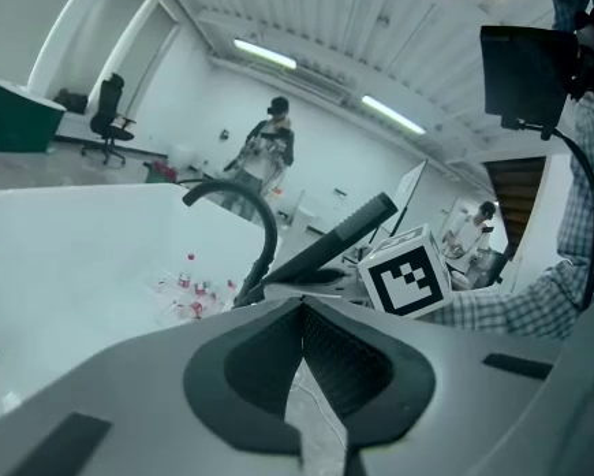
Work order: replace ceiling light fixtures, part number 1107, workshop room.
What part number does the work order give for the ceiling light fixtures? The part number is 1107.
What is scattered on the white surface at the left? Small red and pink pieces.
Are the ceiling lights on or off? They are on.
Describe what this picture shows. A gripper's-eye view of a bright white room with dark gripper fingers in front, a cube with a black-and-white marker, a white surface with small items on it, and people in the background.
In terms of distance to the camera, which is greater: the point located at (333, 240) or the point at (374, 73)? The point at (374, 73) is further away.
